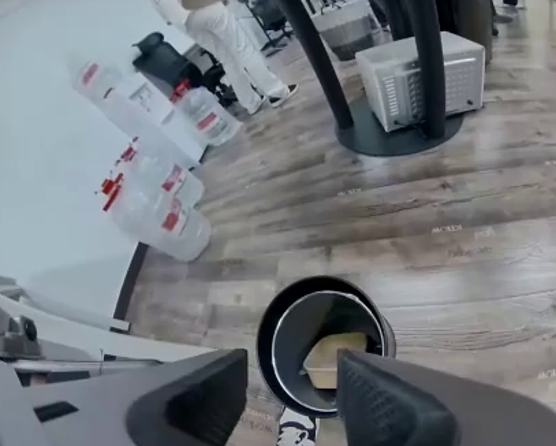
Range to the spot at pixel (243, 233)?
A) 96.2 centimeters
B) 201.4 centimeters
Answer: A
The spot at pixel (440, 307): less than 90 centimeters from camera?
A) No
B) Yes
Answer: B
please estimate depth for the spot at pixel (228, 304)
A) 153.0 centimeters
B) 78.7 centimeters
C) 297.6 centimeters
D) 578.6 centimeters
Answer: B
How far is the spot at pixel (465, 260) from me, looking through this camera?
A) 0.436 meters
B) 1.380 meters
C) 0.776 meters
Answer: A
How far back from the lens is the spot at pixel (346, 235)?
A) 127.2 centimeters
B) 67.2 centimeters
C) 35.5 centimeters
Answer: B
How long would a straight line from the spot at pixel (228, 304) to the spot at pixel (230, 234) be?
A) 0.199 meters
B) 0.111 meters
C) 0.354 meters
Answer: C
